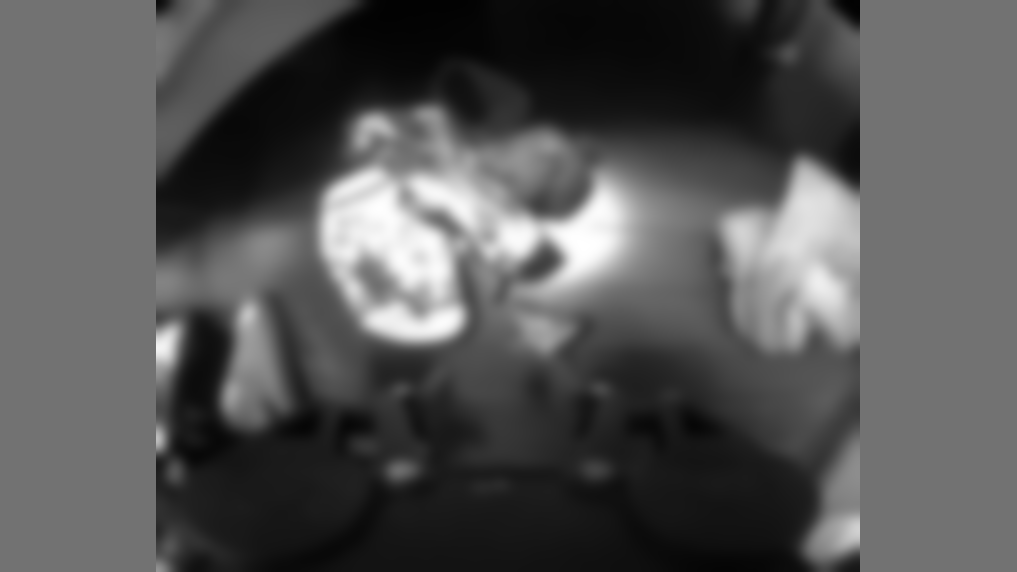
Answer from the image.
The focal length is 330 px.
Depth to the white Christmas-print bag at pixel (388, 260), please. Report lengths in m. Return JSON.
{"result_m": 0.302}
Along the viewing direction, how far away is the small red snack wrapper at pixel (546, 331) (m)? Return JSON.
{"result_m": 0.255}
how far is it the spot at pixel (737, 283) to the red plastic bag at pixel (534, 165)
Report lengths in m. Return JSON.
{"result_m": 0.171}
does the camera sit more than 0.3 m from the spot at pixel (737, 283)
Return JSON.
{"result": false}
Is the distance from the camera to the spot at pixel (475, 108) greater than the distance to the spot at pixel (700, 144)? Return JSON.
{"result": true}
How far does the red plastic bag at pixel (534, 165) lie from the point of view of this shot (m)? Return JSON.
{"result_m": 0.215}
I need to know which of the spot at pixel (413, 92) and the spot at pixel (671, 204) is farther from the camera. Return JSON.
{"result": "spot at pixel (413, 92)"}
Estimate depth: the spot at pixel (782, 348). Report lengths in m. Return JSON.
{"result_m": 0.178}
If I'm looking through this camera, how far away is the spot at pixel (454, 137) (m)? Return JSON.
{"result_m": 0.205}
